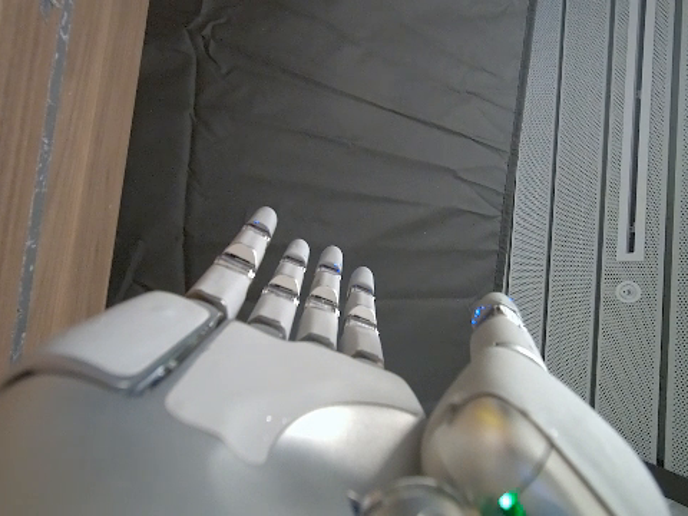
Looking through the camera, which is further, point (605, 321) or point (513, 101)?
point (605, 321)

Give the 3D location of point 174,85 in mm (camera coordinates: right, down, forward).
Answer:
(-264, -248, 504)

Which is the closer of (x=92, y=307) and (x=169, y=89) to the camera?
(x=92, y=307)

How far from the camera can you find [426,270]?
72.7cm

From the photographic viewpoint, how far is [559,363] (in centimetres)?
128.0

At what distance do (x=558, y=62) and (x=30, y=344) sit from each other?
186.7cm

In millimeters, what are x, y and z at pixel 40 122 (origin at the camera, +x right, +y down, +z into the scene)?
(-209, -86, 222)

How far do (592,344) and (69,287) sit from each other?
59.72 inches

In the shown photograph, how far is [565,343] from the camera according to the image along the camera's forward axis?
1.273 meters

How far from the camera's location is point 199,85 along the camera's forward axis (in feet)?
1.704

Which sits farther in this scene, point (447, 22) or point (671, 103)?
point (671, 103)

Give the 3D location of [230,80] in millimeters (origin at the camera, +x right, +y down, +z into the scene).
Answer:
(-190, -271, 539)

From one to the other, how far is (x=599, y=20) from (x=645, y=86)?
34.5cm

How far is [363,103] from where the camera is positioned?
64.9cm

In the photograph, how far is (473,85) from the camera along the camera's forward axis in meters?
0.778

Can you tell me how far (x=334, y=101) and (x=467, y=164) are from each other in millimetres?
359

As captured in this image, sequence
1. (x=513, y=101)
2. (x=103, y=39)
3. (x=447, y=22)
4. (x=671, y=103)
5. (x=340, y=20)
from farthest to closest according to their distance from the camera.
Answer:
(x=671, y=103) → (x=513, y=101) → (x=447, y=22) → (x=340, y=20) → (x=103, y=39)

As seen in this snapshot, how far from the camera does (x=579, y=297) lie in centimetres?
124.9

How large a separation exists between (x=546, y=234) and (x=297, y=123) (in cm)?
125.4

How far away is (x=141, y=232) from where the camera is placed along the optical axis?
19.09 inches

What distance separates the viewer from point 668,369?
101.2cm

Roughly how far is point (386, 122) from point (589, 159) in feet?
3.529

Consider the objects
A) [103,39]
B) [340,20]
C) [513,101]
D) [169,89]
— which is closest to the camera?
[103,39]
